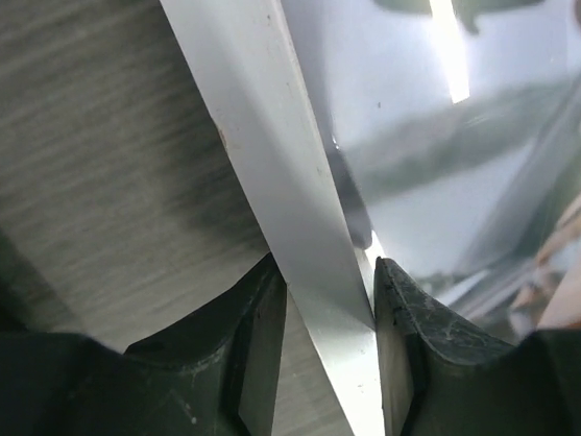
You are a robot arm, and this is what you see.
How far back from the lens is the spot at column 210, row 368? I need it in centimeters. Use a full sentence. Relative to the camera, the spot at column 210, row 368 sits at a depth of 6.4 centimeters.
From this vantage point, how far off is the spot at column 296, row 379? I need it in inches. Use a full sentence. The spot at column 296, row 379 lies at roughly 7.8 inches from the camera.
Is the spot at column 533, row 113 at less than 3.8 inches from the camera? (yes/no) No.
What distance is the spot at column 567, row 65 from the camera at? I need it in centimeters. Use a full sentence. The distance between the lens and the spot at column 567, row 65 is 12.6 centimeters.
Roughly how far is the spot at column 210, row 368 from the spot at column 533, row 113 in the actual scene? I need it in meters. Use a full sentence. Taking depth into account, the spot at column 210, row 368 and the spot at column 533, row 113 are 0.124 meters apart.
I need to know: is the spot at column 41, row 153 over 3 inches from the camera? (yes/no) Yes.
